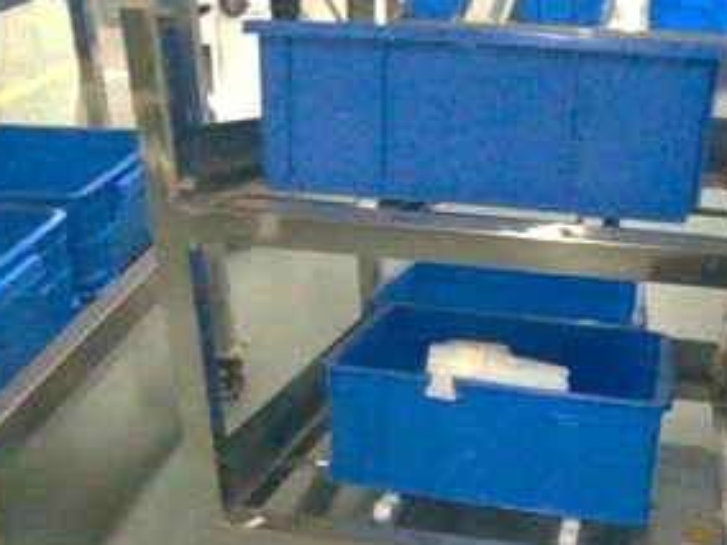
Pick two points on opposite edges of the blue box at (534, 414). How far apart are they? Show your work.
Physical size ≈ 40.7 cm
Edges: (330, 388), (658, 430)
Apparent size = √((658 − 330)² + (430 − 388)²) = 331 px
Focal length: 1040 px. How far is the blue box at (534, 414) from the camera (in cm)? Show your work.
Distance = focal length × physical size / apparent size = 1040 × 40.7 / 331 = 127.9 cm
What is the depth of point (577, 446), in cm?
126.4
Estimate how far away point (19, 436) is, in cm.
129.1
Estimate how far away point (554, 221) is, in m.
1.063
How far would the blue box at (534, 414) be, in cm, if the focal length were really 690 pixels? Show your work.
Distance = focal length × physical size / apparent size = 690 × 40.7 / 331 = 84.8 cm
